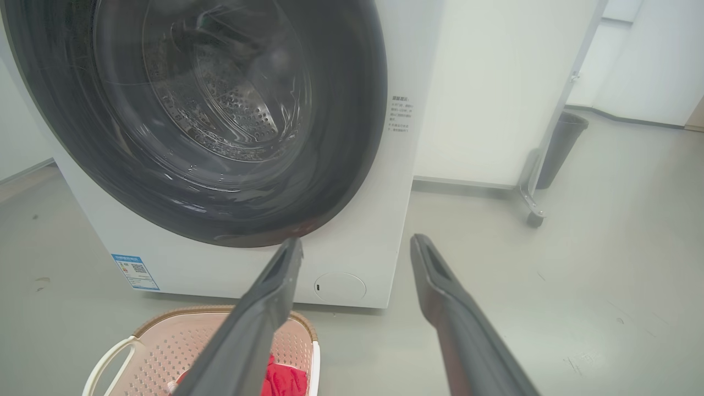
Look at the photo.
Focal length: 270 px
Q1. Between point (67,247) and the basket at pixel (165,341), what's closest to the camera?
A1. The basket at pixel (165,341), I think.

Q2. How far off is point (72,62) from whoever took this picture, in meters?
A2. Maybe 0.330 meters.

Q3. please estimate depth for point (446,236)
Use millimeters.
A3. 863 millimeters, roughly.

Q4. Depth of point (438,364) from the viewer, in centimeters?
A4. I'd say 51.8 centimeters.

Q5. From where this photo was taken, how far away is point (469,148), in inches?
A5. 36.7 inches from the camera.

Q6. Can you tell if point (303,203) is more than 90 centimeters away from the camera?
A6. No

